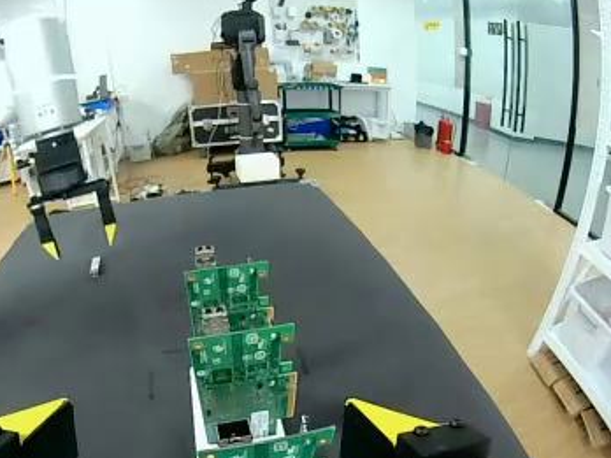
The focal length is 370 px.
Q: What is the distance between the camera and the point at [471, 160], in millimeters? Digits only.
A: 4096
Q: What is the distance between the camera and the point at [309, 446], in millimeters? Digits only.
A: 152
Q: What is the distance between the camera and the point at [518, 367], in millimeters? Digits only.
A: 1319
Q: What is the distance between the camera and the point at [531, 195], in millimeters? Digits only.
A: 3238
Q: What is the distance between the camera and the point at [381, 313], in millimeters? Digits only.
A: 458
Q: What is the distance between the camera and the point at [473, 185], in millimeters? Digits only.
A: 3308
